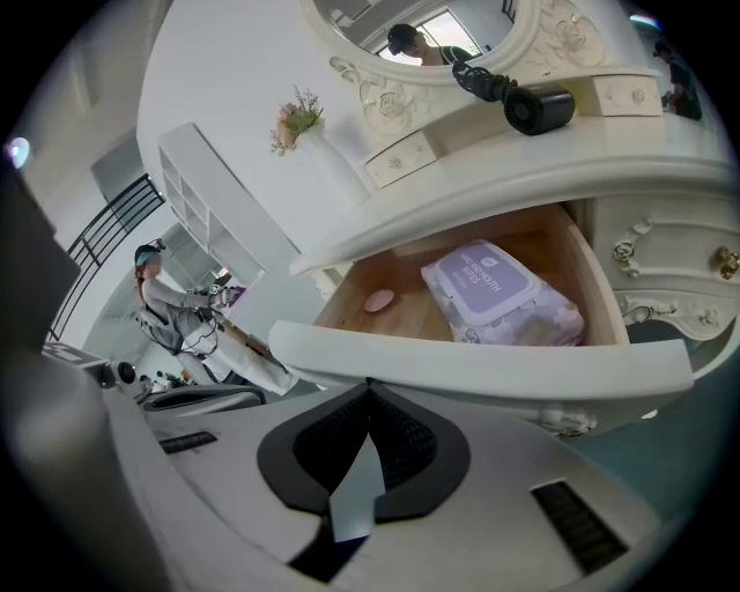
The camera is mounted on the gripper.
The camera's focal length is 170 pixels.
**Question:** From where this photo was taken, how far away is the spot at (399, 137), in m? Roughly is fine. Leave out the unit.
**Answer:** 0.30

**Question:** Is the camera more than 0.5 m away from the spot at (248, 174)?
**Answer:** Yes.

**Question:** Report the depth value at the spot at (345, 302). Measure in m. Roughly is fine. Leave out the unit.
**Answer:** 0.29

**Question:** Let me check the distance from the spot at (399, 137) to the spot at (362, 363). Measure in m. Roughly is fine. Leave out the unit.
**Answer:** 0.44

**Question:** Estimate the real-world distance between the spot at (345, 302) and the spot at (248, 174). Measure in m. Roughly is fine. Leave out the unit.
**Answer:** 1.03

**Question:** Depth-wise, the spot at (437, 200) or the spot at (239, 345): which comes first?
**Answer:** spot at (437, 200)

